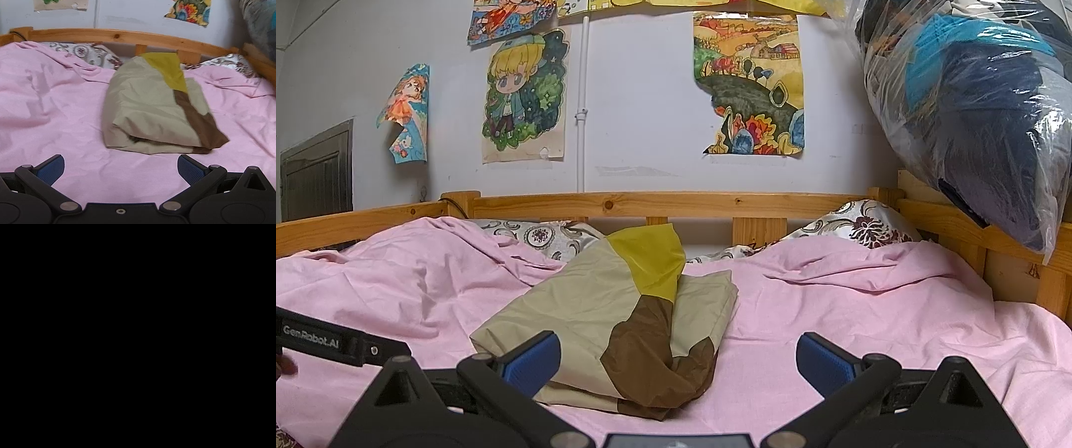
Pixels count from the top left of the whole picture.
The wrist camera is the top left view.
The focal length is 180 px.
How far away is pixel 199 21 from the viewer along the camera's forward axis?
29.35 inches

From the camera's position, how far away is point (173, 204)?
0.06 metres

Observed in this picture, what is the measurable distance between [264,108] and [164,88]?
395mm

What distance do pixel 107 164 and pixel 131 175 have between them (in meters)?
0.05

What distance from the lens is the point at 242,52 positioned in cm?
74.7

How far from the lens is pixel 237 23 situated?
0.76m

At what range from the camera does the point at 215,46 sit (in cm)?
74.2

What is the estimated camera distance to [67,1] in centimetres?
61.6

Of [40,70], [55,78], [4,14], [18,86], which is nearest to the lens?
[18,86]

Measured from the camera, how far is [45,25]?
0.65 m

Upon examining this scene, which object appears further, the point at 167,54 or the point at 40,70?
the point at 167,54

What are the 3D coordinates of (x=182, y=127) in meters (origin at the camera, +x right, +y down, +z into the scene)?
(0.085, 0.028, 0.321)

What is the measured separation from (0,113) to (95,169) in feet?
0.62

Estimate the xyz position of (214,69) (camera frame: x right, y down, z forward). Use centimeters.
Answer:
(30.9, -16.7, 63.8)

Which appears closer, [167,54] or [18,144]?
[18,144]

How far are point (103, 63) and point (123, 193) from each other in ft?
1.70

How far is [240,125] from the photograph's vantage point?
457mm
